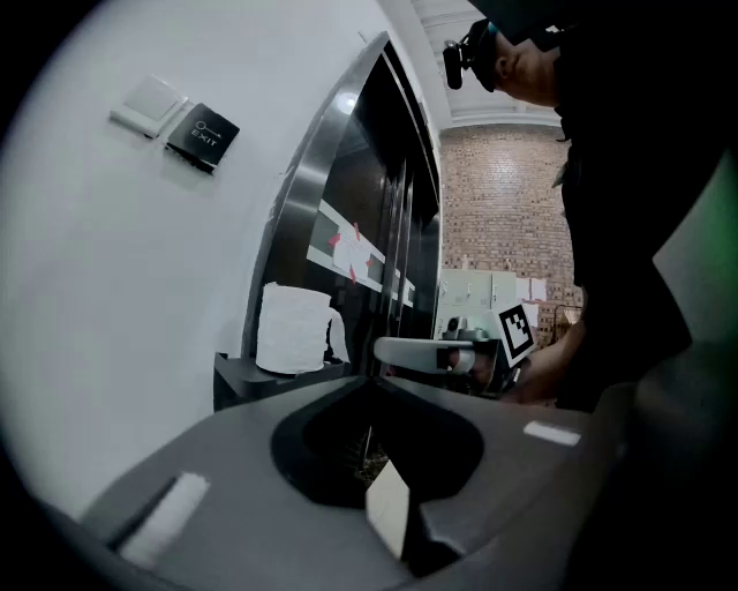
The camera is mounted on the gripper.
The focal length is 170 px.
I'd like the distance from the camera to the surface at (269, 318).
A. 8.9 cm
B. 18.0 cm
B.
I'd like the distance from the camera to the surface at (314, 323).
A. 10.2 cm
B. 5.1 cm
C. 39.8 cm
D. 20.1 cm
D.
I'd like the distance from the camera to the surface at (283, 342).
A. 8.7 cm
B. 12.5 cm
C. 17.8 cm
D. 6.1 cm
C.
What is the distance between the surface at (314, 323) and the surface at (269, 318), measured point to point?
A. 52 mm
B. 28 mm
A.
